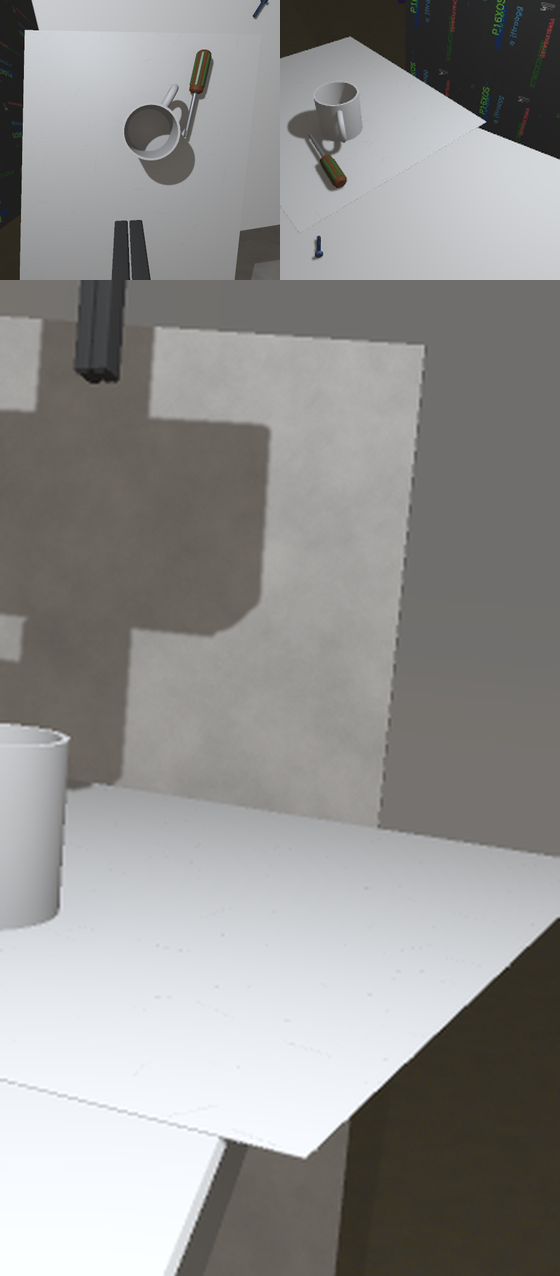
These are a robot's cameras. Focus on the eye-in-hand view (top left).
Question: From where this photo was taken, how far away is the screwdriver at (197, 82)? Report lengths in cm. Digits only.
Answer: 31

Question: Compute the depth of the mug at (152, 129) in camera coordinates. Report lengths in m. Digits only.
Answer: 0.33

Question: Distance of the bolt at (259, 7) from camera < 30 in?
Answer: yes

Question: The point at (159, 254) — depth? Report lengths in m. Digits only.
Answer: 0.35

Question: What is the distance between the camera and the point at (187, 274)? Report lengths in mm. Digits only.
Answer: 354

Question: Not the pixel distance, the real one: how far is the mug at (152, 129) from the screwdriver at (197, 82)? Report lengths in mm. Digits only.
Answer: 97

